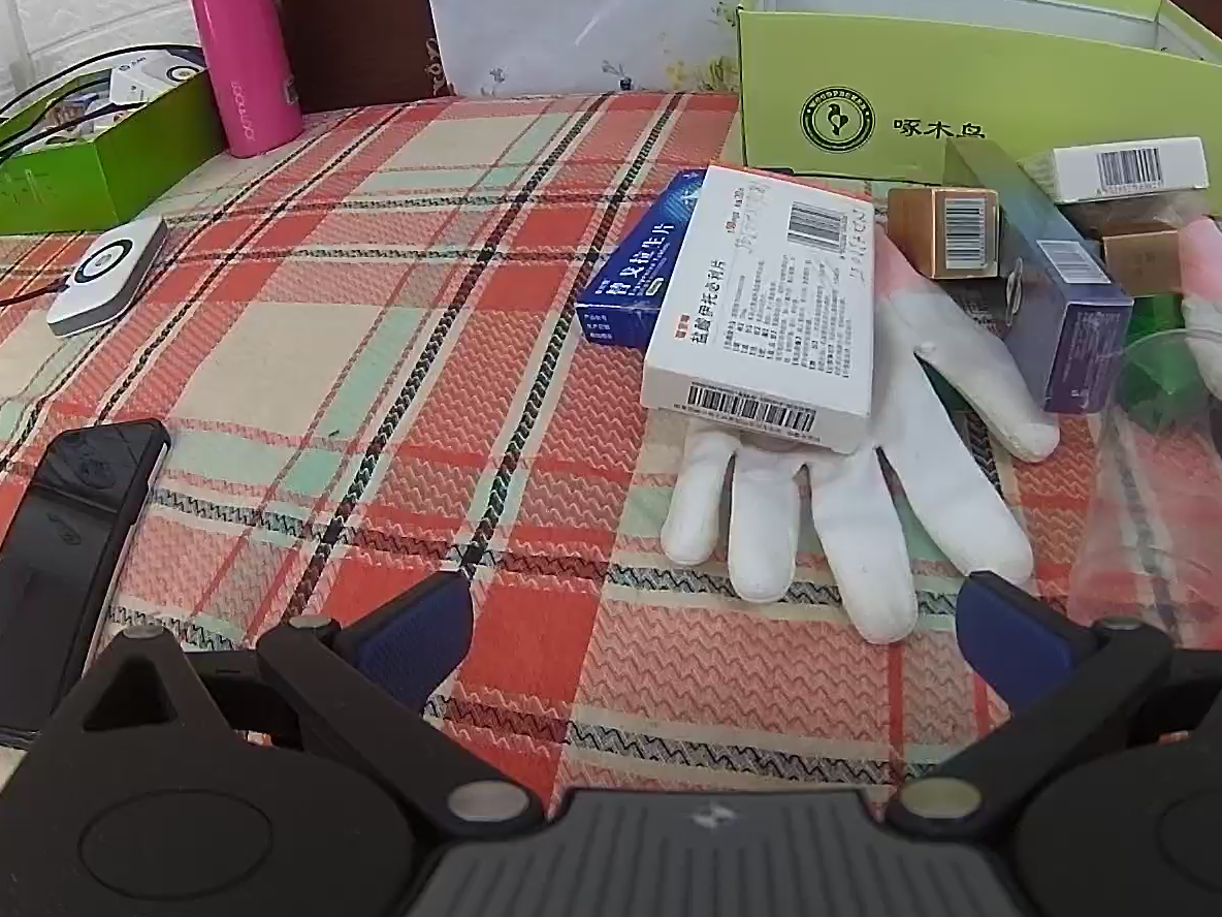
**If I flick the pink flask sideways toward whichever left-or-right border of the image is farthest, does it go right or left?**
Right.

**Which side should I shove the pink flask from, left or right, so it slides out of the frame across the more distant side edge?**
Left.

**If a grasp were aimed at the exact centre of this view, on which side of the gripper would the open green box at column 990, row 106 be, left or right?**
Right.

